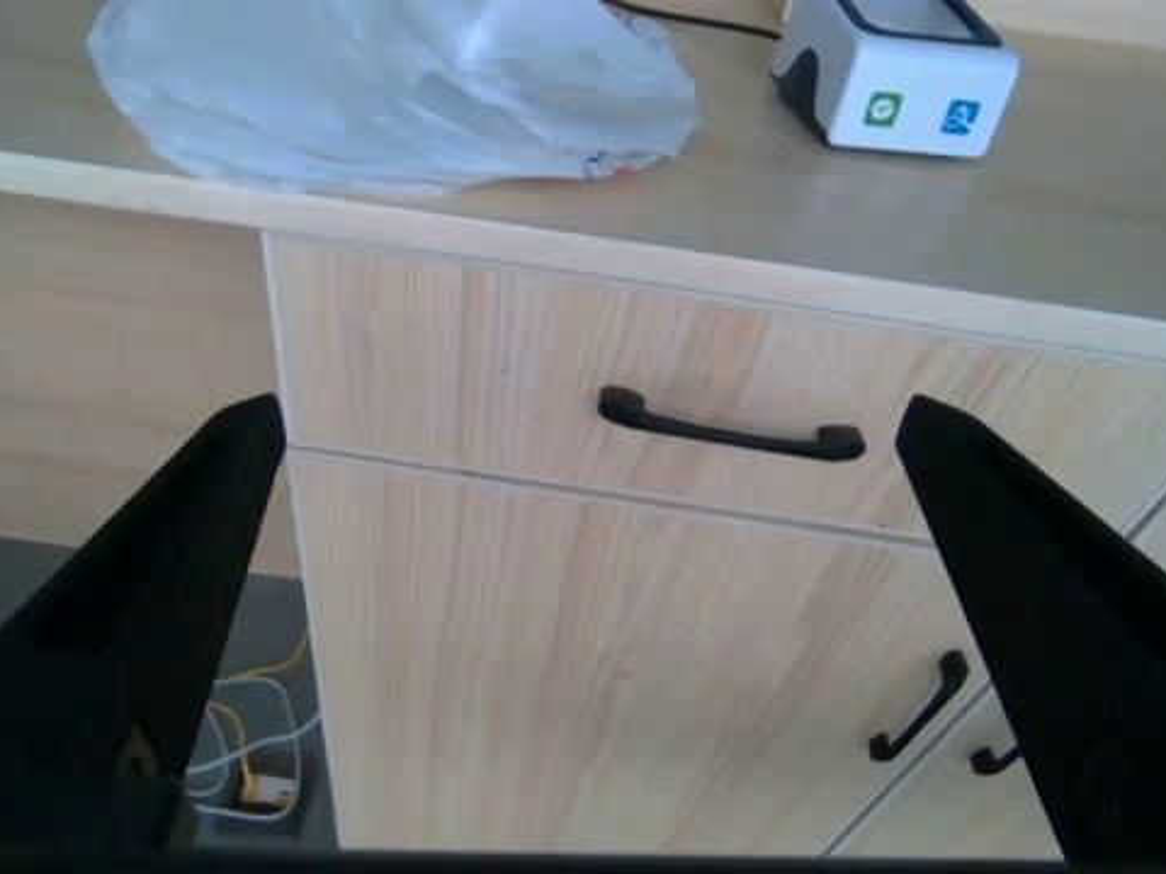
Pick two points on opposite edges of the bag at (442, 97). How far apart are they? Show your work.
Actual size ≈ 26.1 cm
Opposite edges: (112, 97), (695, 97)
Apparent size = 695 − 112 = 583 px
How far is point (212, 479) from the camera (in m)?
0.104
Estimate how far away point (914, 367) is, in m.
0.368
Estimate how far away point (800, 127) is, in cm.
41.5
